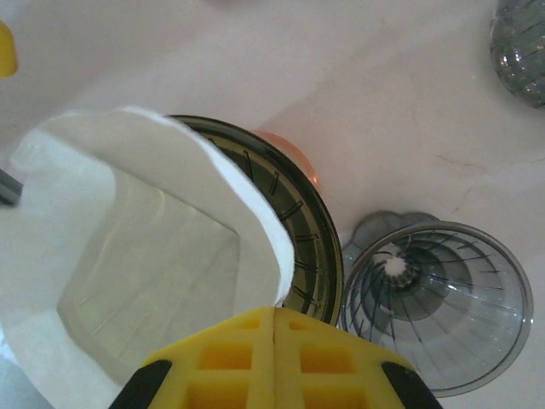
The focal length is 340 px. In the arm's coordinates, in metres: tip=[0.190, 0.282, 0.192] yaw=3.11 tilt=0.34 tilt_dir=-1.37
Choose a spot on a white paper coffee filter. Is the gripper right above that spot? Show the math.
White paper coffee filter: pixel (146, 256)
Spot straight below the gripper: (292, 217)
Offset right in the image ≈ -0.045 m
Offset up in the image ≈ 0.014 m, after correcting for the viewing angle (in raw pixels, the point is below the landing spot)
Image right, in the arm's axes = (cos(yaw), sin(yaw)) = (cos(3.11), sin(3.11)) = (-1.000, 0.032)
Image up, in the arm's axes = (-sin(yaw), cos(yaw)) = (-0.032, -1.000)
Move = offset right * image right + offset up * image up = -0.045 * (-1.000, 0.032) + 0.014 * (-0.032, -1.000) = (0.045, -0.015) m
Target = tip + move = (0.190, 0.282) + (0.045, -0.015) = (0.235, 0.267) m
Length of the move = sqrt(0.045^2 + (-0.015)^2) = 0.047 m
Lined up (within 0.02 m)? 0.047 >= 0.02, so no
